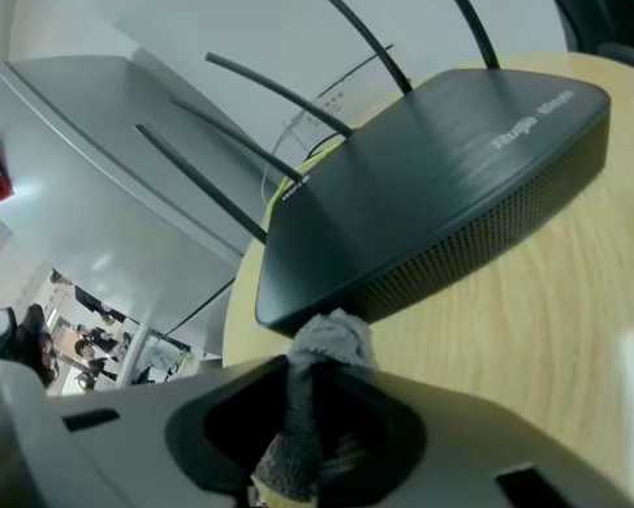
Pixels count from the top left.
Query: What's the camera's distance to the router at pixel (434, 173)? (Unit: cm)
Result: Looks like 8.4 centimetres.
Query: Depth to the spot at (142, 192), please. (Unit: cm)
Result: It's roughly 26.3 centimetres from the lens.
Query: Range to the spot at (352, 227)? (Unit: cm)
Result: Around 10.5 centimetres.
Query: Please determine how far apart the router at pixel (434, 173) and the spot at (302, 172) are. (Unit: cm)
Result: It comes to 30.9 centimetres.
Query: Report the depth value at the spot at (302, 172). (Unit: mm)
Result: About 358 millimetres.
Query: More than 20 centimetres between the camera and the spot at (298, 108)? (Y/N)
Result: Y.
